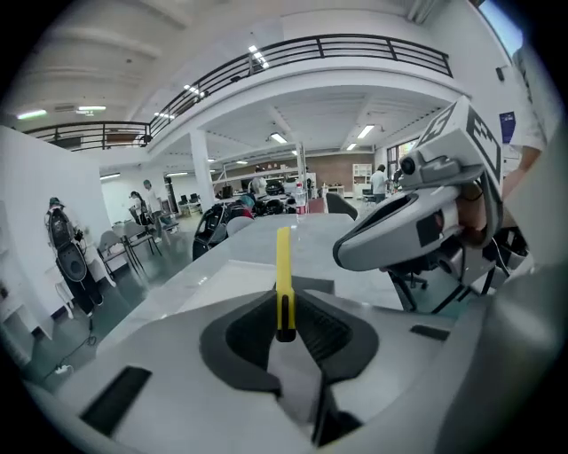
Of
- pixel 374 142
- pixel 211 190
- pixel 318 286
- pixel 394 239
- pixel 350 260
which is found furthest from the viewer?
pixel 374 142

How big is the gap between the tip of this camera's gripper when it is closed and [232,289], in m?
0.183

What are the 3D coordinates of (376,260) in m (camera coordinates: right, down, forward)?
(0.064, 0.023, 0.079)

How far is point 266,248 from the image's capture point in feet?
1.802

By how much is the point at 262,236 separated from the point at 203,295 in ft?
1.529

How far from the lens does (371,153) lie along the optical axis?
424.3 cm

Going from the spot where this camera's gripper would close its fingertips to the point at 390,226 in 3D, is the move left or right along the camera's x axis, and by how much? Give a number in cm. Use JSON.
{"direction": "right", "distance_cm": 6.1}

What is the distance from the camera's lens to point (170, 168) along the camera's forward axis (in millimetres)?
3958

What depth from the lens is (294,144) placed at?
1.912m

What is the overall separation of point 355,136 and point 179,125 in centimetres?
507.1

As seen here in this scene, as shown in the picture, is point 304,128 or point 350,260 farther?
point 304,128

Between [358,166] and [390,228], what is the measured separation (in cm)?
564.9

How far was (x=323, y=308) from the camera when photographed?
72 millimetres

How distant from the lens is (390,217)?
0.268 feet

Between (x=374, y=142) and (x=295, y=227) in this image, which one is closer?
(x=295, y=227)

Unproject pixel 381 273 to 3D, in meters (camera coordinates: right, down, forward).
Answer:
(0.274, 0.130, 0.316)

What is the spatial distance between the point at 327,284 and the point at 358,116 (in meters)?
4.111

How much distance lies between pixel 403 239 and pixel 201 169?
3.151 metres

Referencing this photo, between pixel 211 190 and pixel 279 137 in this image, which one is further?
pixel 279 137

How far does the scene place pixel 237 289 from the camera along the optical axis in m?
0.240

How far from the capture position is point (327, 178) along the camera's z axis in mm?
4824

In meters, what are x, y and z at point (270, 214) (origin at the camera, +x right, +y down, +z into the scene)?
(-0.250, -0.251, 2.542)

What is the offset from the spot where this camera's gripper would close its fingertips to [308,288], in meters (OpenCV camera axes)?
(0.048, 0.085, 0.172)

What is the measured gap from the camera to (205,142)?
235.1 cm

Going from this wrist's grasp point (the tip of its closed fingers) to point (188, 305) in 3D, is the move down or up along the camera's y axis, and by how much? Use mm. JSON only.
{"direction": "down", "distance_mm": 91}

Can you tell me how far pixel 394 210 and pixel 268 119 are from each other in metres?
3.685

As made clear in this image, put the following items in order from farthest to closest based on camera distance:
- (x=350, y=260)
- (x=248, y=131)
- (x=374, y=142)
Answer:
(x=374, y=142)
(x=248, y=131)
(x=350, y=260)
